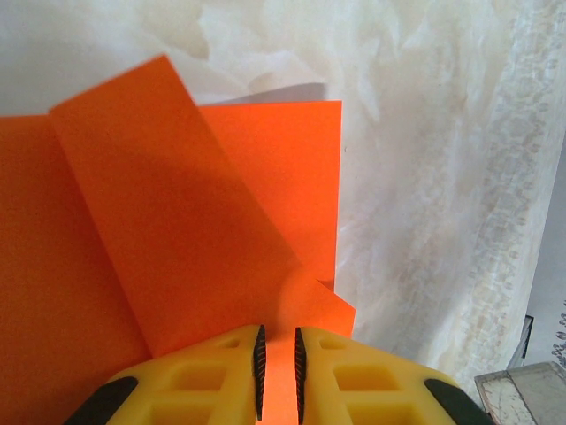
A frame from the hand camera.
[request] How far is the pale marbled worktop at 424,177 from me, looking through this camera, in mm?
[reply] 157 mm.
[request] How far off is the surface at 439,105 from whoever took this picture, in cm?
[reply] 15.2 cm.
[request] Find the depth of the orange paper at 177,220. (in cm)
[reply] 7.0 cm.
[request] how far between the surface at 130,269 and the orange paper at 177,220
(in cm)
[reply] 1.3 cm.
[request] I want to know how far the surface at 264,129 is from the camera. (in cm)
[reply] 8.0 cm.
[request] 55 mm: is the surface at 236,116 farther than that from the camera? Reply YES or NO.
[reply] YES.
